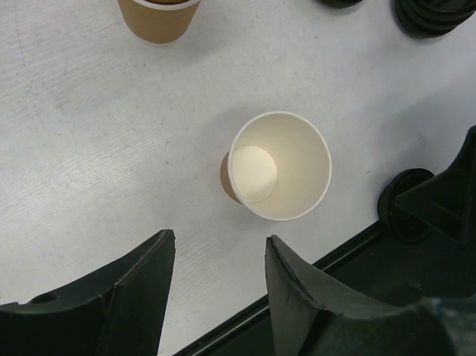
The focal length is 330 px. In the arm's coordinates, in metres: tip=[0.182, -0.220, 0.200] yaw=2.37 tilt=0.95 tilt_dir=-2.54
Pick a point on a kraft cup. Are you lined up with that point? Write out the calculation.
Kraft cup: at (160, 24)
Going straight down, the gripper lands at: (179, 225)
Gap right in the picture ≈ -0.024 m
Gap up in the picture ≈ 0.169 m
Picture right, in the arm's axes = (cos(yaw), sin(yaw)) = (cos(2.37), sin(2.37)) = (-0.717, 0.697)
Picture up, in the arm's axes = (-sin(yaw), cos(yaw)) = (-0.697, -0.717)
Move = gap right × picture right + gap up × picture up = -0.024 × (-0.717, 0.697) + 0.169 × (-0.697, -0.717) = (-0.101, -0.138) m
Target = tip + move = (0.182, -0.220) + (-0.101, -0.138) = (0.081, -0.358) m
Length of the move = √((-0.101)² + (-0.138)²) = 0.171 m
Lined up (within 0.02 m)? 0.171 ≥ 0.02, so no
